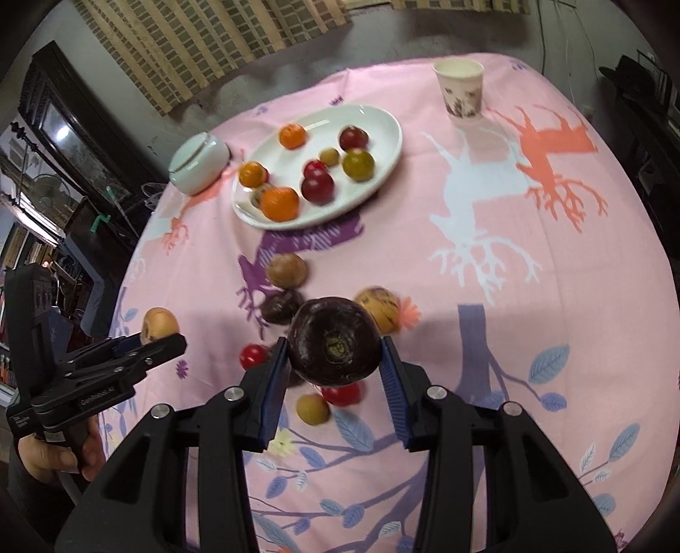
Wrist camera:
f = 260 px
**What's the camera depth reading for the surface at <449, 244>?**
About 23.6 cm

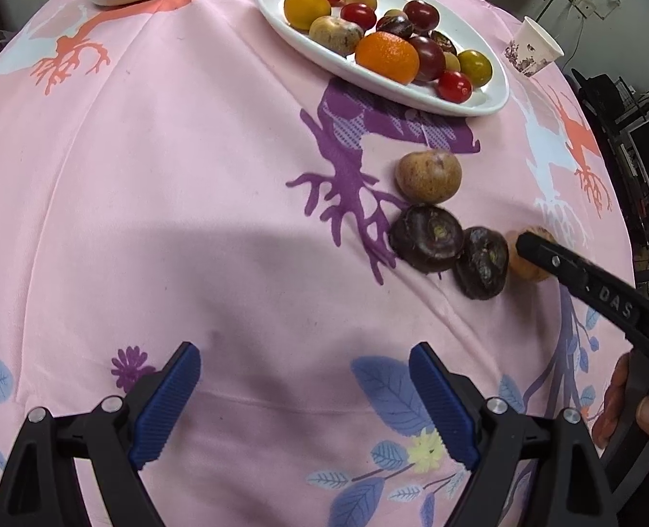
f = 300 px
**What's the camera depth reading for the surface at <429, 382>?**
About 9.7 cm

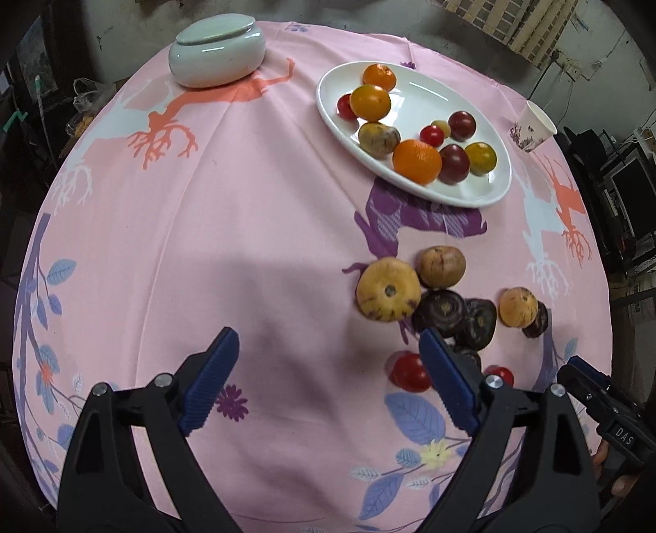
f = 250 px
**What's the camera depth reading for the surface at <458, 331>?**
About 17.1 cm

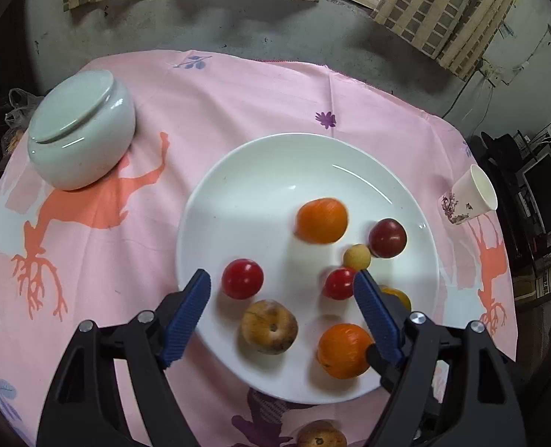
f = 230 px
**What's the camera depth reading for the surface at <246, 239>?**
About 19.9 cm

